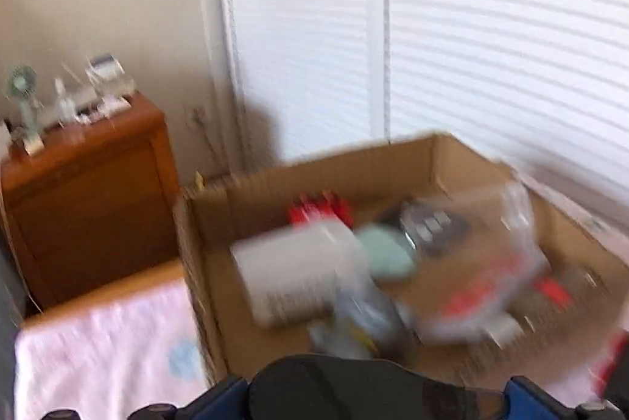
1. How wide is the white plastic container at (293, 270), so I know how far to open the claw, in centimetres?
about 8.1 cm
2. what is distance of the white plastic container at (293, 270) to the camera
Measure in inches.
about 11.3 in
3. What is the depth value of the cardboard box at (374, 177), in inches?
about 16.3 in
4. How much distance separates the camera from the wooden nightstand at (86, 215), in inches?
about 35.4 in
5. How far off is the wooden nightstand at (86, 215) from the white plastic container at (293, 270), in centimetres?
about 88.7 cm
